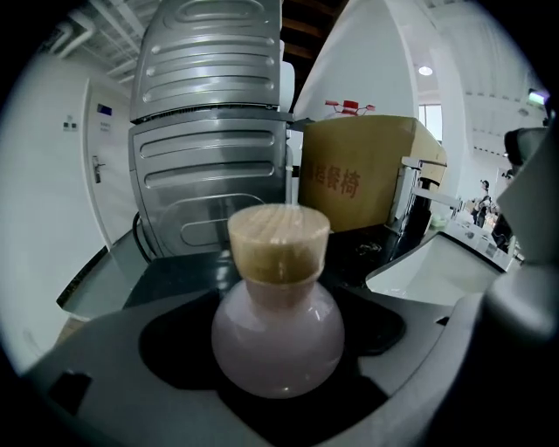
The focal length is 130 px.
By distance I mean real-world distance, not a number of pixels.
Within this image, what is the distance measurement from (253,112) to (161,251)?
1.842ft

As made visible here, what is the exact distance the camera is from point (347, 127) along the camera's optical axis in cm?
36.0

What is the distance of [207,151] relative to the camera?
31.9 centimetres

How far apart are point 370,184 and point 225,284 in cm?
42.7

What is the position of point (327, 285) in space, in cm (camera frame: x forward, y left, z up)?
(14.2, -5.6, -7.1)

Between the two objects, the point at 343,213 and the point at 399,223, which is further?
the point at 343,213

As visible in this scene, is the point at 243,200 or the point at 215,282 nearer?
the point at 215,282

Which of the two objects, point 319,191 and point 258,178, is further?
point 319,191

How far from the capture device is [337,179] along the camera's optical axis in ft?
1.514

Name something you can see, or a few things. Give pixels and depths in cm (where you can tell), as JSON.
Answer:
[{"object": "round pale pink bottle", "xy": [278, 336]}, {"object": "cardboard box", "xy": [368, 170], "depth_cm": 33.4}, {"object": "cork stopper", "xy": [280, 241]}]

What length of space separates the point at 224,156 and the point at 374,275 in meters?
0.436

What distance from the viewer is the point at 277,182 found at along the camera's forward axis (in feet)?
1.397

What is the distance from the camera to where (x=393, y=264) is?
0.166 m

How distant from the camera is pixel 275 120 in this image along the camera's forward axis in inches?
13.36

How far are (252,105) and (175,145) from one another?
0.813 ft

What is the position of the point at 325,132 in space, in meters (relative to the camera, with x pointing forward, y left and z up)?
(0.463, -0.187, 0.381)

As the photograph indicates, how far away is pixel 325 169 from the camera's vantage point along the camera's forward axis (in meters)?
0.518

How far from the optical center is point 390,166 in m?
0.269
